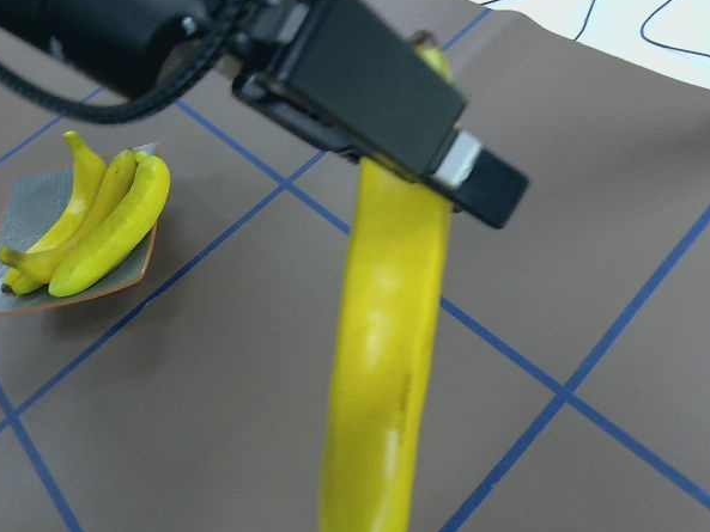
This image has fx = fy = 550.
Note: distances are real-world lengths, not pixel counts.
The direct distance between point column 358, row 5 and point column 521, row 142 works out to 55.1 cm.
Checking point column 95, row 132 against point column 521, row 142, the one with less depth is point column 521, row 142.
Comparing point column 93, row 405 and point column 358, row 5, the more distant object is point column 93, row 405.
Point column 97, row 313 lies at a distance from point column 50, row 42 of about 53.5 cm.
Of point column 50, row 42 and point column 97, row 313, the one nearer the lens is point column 50, row 42.
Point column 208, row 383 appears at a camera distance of 57.3 cm.
